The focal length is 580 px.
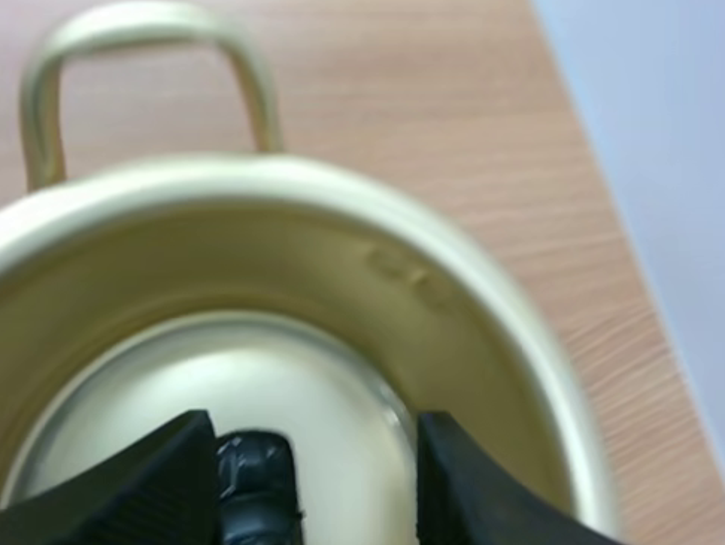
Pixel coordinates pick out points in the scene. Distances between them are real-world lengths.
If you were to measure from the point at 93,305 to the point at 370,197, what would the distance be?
7.6 cm

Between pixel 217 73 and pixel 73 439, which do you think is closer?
pixel 73 439

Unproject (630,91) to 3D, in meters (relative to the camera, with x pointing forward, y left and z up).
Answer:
(0.245, -0.116, 0.078)

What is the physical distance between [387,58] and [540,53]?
3.33 inches

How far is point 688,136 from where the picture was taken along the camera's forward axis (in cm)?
22.2

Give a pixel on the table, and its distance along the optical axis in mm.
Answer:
(351, 0), 256 mm

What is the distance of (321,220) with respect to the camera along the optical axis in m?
0.143

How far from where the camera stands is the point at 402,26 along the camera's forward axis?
10.24 inches

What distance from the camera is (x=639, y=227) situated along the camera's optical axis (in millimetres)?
252

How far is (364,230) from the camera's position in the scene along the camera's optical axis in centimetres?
14.3

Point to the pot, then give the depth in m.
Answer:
(275, 169), 0.138 m

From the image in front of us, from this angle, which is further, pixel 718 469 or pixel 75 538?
pixel 718 469

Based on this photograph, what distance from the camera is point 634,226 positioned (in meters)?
0.255

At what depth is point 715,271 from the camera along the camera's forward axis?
220 mm

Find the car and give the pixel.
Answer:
(257,502)

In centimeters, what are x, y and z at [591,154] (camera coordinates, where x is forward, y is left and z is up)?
(26.9, -10.8, 5.6)

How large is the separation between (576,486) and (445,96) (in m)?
0.176

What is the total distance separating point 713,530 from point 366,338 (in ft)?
0.536

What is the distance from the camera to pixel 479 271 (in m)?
0.145
